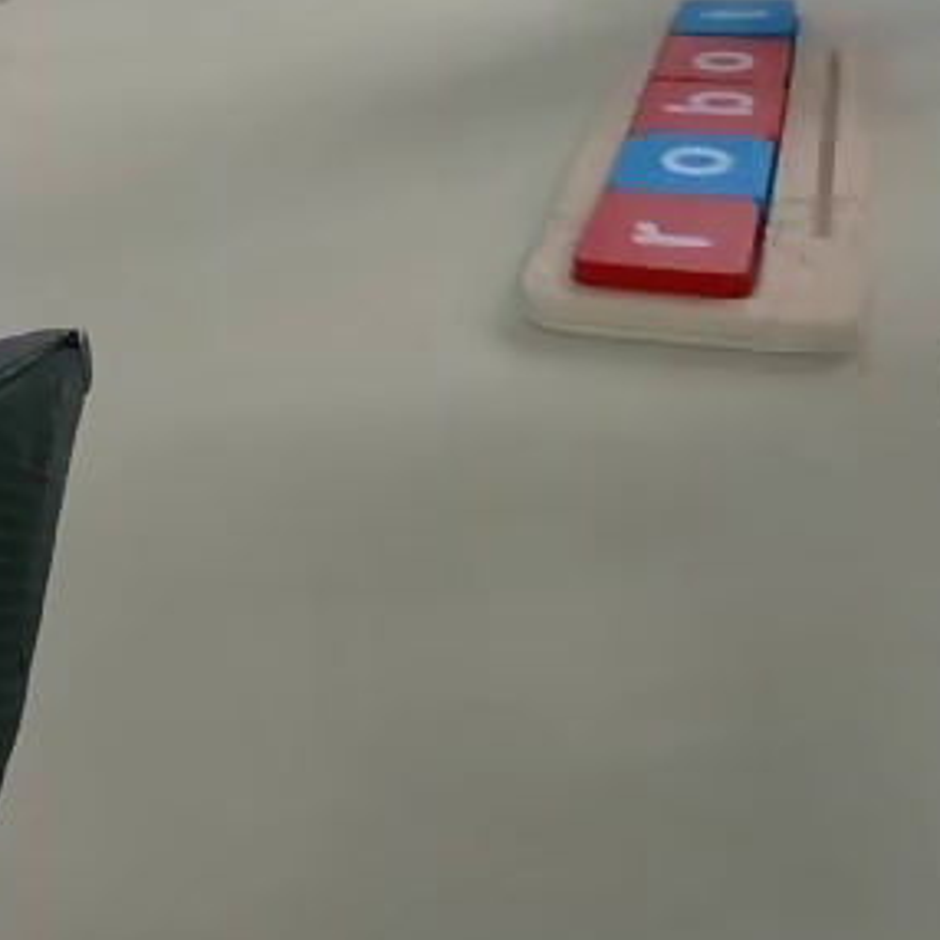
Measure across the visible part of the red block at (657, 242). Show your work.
Real size ≈ 3.3 cm
Opposite edges: (582, 236), (759, 251)
Size in the image = √((759 − 582)² + (251 − 236)²) = 178 px
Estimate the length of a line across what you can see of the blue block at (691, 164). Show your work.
Real size ≈ 3.2 cm
Opposite edges: (620, 159), (774, 171)
Size in the image = √((774 − 620)² + (171 − 159)²) = 154 px
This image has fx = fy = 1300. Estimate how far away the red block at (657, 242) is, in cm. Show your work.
Distance = focal length × real size ÷ size in the image = 1300 × 3.3 ÷ 178 = 24.1 cm
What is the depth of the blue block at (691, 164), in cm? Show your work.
Distance = focal length × real size ÷ size in the image = 1300 × 3.2 ÷ 154 = 27.0 cm
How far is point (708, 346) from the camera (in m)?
0.235
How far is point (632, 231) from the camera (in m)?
0.248
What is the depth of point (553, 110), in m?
0.332
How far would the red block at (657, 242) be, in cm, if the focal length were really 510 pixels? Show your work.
Distance = focal length × real size ÷ size in the image = 510 × 3.3 ÷ 178 = 9.5 cm
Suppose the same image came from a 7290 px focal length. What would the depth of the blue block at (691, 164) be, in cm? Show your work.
Distance = focal length × real size ÷ size in the image = 7290 × 3.2 ÷ 154 = 151.5 cm
